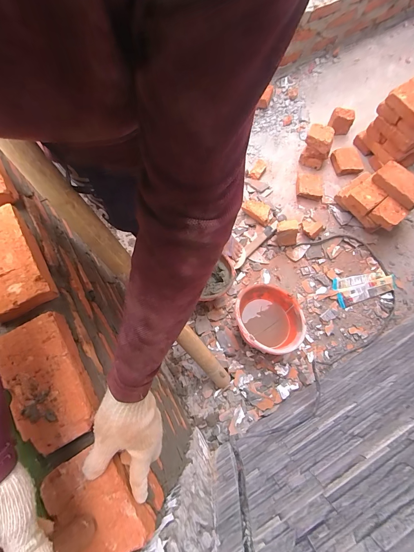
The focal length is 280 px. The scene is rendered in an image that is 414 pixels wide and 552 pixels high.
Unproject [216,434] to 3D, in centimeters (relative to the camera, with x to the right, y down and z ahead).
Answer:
(3.3, 53.7, 93.8)

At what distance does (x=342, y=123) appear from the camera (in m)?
1.407

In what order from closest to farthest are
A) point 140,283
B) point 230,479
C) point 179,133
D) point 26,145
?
1. point 179,133
2. point 140,283
3. point 26,145
4. point 230,479

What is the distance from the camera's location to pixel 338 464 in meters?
0.467

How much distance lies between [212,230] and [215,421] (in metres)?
0.882

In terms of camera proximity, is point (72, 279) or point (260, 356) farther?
point (260, 356)

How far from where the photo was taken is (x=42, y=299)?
0.467 meters

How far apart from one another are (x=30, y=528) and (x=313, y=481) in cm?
41.6

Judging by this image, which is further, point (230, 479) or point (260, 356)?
point (260, 356)

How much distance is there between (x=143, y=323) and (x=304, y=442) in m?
0.525

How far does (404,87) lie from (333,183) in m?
0.423

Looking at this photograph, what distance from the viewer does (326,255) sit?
1.189m

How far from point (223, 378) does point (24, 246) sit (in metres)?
0.735

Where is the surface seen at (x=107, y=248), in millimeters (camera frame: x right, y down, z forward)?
(-216, -61, 604)

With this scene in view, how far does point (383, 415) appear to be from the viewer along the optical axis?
1.737 feet

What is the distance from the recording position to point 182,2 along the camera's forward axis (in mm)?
132

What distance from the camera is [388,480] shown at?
0.372 meters

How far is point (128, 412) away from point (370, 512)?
0.322 metres

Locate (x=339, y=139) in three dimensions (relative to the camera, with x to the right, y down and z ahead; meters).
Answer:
(0.689, -0.712, 1.437)

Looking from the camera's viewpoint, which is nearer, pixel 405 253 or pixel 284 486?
pixel 284 486

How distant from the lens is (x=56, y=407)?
1.302ft

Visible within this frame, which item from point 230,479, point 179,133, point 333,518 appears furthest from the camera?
point 230,479

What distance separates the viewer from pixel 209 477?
0.696 m
